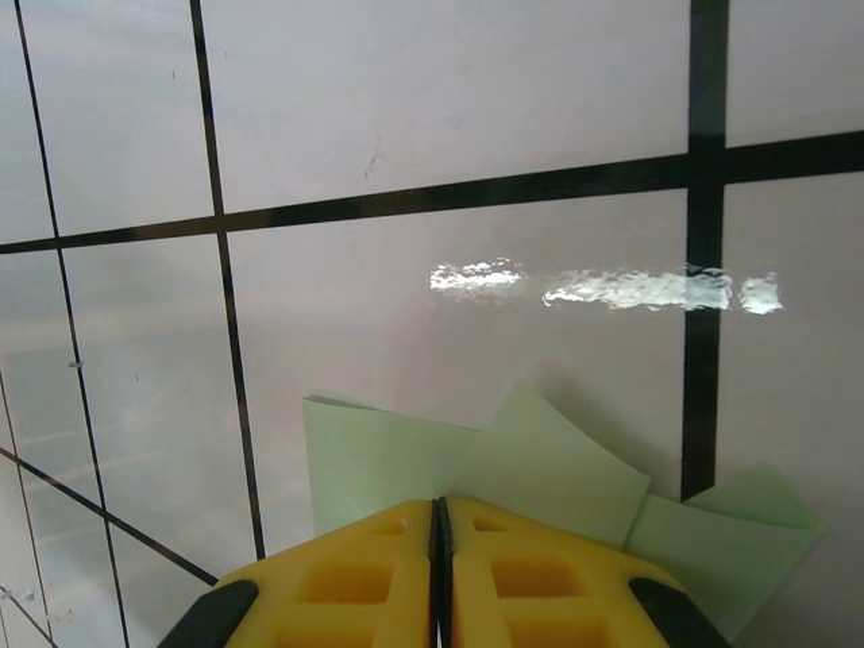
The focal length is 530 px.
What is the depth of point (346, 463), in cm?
10.8
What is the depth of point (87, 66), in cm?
14.6
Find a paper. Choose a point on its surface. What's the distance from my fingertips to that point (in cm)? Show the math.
Where the fingertips would meet: pixel (443, 526), depth ~ 9.3 cm
Paper: pixel (532, 466), depth ~ 8.2 cm
Ahead = object depth - fingertip depth = 8.2 - 9.3 = -1.1 cm
Right of the fingertips ~ 1.3 cm
Down from the fingertips ~ -1.3 cm
Distance = sqrt(ahead**2 + right**2 + down**2) = sqrt((-1.1)**2 + 1.3**2 + (-1.3)**2) = 2.1 cm
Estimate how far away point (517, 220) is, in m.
0.076
